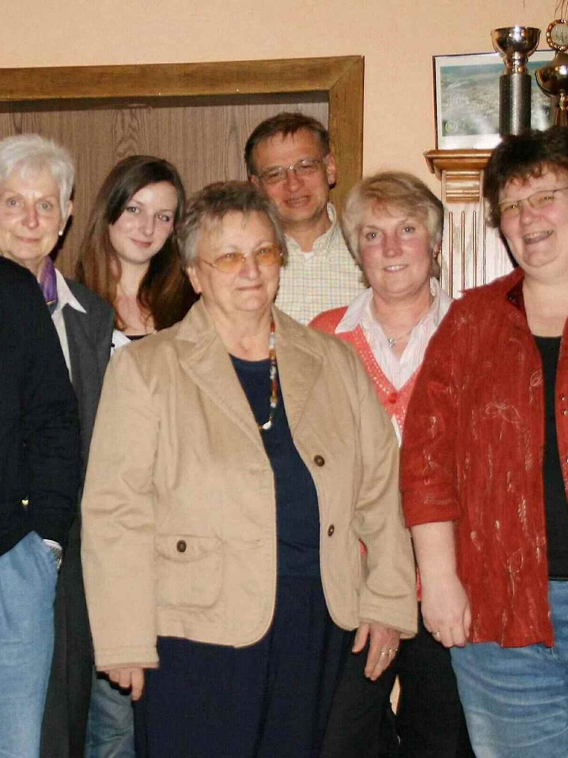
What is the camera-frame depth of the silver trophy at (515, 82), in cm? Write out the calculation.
Edges: (515, 25), (523, 133)
Actual size across the view ~ 30.2 cm
Apparent size = sqrt((523 - 515)**2 + (133 - 25)**2) = 108 px
Focal length ~ 1060 px
Depth = focal length * actual size / apparent size = 1060 * 30.2 / 108 = 296.4 cm
